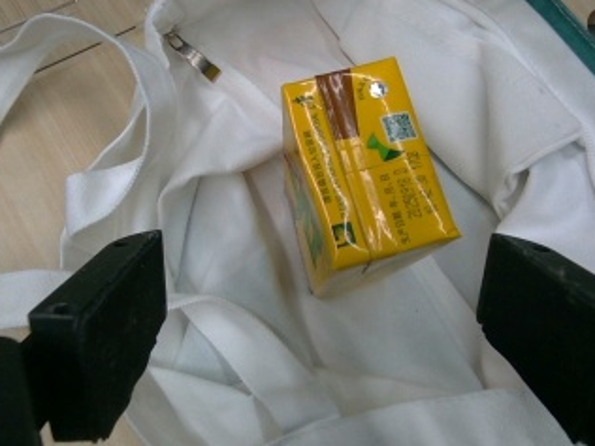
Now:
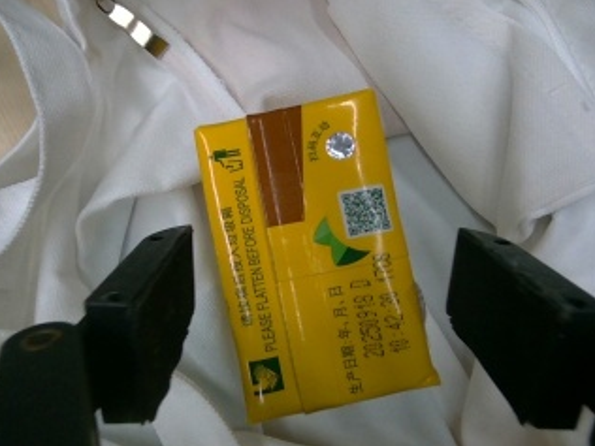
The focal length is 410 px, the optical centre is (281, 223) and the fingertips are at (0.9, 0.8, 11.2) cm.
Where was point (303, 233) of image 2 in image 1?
[360, 142]
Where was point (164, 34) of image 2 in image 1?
[217, 64]
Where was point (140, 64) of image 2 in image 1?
[199, 87]
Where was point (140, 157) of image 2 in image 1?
[207, 147]
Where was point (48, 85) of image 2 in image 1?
[150, 88]
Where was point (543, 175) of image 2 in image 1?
[517, 140]
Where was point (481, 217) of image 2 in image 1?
[476, 195]
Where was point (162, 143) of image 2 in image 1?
[222, 139]
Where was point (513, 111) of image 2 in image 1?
[489, 102]
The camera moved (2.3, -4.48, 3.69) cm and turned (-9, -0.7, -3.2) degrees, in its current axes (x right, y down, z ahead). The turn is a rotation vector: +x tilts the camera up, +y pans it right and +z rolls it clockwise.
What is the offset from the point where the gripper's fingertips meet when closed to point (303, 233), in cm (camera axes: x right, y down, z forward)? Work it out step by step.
In image 1: (360, 142)
Lens distortion: small
With the camera's turn undone = (360, 142) rotated by (9, 0.7, 3.2) degrees = (375, 77)
Parallax in y = 77 - 233 = -156 px
Pixels from centre = 77 - 223 = -146 px
Depth = (focal length * move down - pixels from centre * move ahead) / parallax = (410 * (-4.48) - (-146) * 3.69) / (-156) = (-1836.8 - (-538.74)) / (-156) = -1298.06 / (-156) = 8.3 cm
Right of the camera = (x - centre x) * depth / focal length = (303 - 281) * 8.3 / 410 = 0.4 cm
Down from the camera = (y - centre y) * depth / focal length = (233 - 223) * 8.3 / 410 = 0.2 cm
From the fingertips = (right, down, depth) - fingertips = (0.4, 0.2, 8.3) - (0.9, 0.8, 11.2) = (-0.5, -0.6, -2.9) cm
If I closed now, would that point be between the fingertips? maybe
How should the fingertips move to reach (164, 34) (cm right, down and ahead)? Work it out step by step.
In image 1: (217, 64)
Lens distortion: small
With the camera's turn undone = (217, 64) rotated by (9, 0.7, 3.2) degrees = (229, -19)
Parallax in x = 229 - 164 = 65 px
Pixels from centre = 229 - 281 = -52 px
Depth = (focal length * move right - pixels from centre * move ahead) / parallax = (410 * 2.3 - (-52) * 3.69) / 65 = (943 - (-191.88)) / 65 = 1134.88 / 65 = 17.5 cm
Right of the camera = (x - centre x) * depth / focal length = (164 - 281) * 17.5 / 410 = -5.0 cm
Down from the camera = (y - centre y) * depth / focal length = (34 - 223) * 17.5 / 410 = -8.1 cm
From the fingertips = (right, down, depth) - fingertips = (-5.0, -8.1, 17.5) - (0.9, 0.8, 11.2) = (-5.9, -8.9, 6.3) cm
If I closed now, would that point be between the fingertips? no
